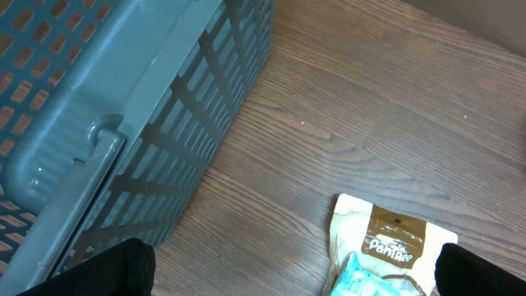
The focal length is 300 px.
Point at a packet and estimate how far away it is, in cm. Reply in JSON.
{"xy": [386, 243], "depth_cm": 35.0}
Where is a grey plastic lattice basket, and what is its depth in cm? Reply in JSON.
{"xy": [132, 64], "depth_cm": 41.9}
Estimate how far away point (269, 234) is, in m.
0.39
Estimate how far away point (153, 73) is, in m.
0.15
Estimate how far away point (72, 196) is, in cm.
13.1
